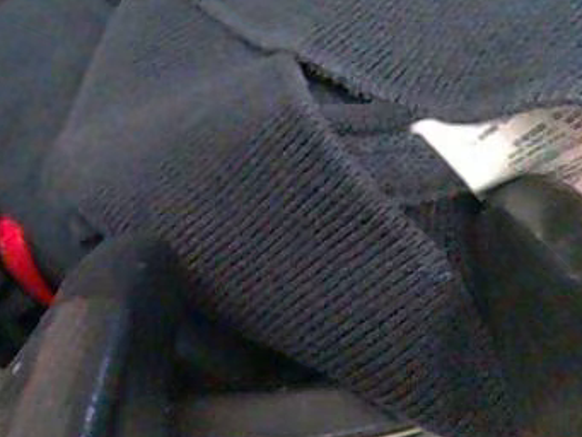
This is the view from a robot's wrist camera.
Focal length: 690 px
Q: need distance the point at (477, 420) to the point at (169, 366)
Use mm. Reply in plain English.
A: The actual distance between the point at (477, 420) and the point at (169, 366) is close to 45 mm.
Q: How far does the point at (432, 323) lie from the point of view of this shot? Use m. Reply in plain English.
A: Seen from the camera, the point at (432, 323) lies at a depth of 0.101 m.
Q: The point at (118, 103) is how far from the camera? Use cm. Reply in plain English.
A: In camera coordinates, the point at (118, 103) has a depth of 12.8 cm.
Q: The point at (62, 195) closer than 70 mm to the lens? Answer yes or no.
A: No.
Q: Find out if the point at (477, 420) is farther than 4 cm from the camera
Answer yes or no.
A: Yes.
